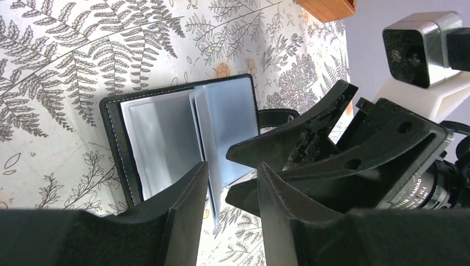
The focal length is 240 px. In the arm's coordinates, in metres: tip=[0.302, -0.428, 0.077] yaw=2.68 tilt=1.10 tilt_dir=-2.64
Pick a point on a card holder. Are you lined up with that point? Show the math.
Card holder: pixel (159, 146)
Spot straight below the gripper: (175, 156)
Gap right in the image ≈ -0.014 m
Gap up in the image ≈ 0.009 m
Image right, in the arm's axes = (cos(yaw), sin(yaw)) = (cos(2.68), sin(2.68)) = (-0.895, 0.445)
Image up, in the arm's axes = (-sin(yaw), cos(yaw)) = (-0.445, -0.895)
Move = gap right · image right + gap up · image up = -0.014 · (-0.895, 0.445) + 0.009 · (-0.445, -0.895) = (0.009, -0.014) m
New position = tip + move = (0.302, -0.428) + (0.009, -0.014) = (0.311, -0.442) m
Distance to move = √(0.009² + (-0.014)²) = 0.017 m
Lined up (within 0.02 m)? 0.017 < 0.02, so yes
